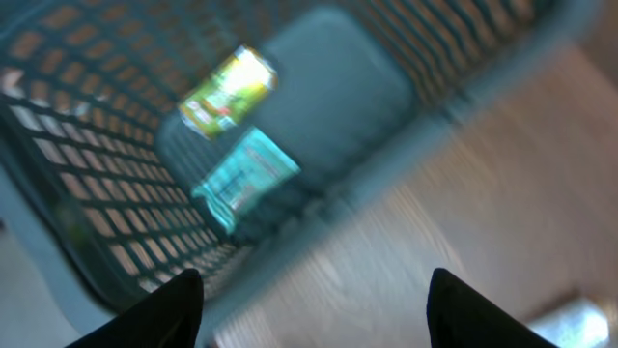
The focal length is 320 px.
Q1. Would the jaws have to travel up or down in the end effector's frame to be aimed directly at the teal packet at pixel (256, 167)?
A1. down

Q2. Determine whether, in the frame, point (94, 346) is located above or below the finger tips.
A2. below

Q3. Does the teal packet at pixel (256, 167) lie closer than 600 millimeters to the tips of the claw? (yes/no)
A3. yes

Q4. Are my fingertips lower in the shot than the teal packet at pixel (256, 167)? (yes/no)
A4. yes

